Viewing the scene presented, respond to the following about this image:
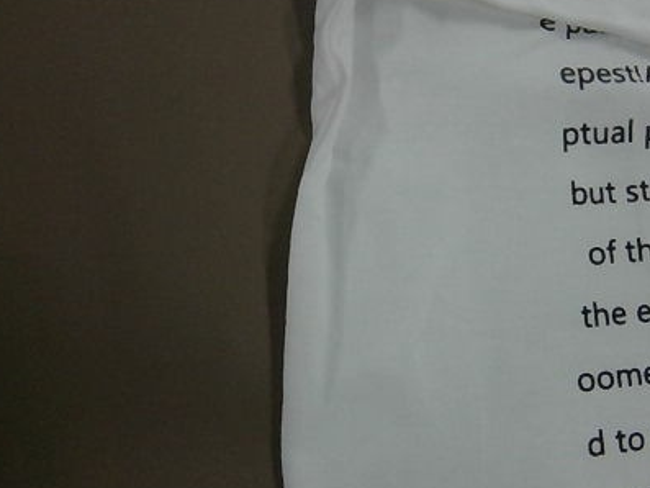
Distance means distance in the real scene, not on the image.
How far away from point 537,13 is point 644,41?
0.045 meters

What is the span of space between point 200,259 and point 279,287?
2.7cm

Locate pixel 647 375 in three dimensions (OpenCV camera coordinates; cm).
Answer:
(11.7, 4.8, 26.8)

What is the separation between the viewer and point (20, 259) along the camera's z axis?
0.809 feet

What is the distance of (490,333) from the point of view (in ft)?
0.864

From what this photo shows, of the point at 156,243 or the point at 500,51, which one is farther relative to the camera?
the point at 500,51

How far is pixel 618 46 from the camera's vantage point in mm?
286

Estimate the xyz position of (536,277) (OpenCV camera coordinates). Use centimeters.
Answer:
(7.6, 1.2, 26.9)

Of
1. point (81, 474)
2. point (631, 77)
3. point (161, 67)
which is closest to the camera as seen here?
point (81, 474)

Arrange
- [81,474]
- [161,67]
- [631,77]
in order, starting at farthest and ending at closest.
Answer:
[631,77] → [161,67] → [81,474]

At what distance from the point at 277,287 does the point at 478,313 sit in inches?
2.78

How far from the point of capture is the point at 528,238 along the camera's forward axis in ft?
0.886

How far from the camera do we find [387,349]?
257mm

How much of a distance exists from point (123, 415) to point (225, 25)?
0.438 feet

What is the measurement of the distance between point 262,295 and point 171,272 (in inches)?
1.19

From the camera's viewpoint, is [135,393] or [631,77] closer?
[135,393]

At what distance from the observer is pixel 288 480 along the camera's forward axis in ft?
0.807

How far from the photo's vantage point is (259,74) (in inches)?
10.47

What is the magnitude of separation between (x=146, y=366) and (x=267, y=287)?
0.045 m

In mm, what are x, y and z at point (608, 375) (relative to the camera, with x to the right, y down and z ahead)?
(102, 48, 266)

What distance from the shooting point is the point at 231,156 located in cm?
26.1

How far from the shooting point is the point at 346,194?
10.32 inches

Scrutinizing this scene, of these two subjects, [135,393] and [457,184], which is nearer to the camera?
[135,393]
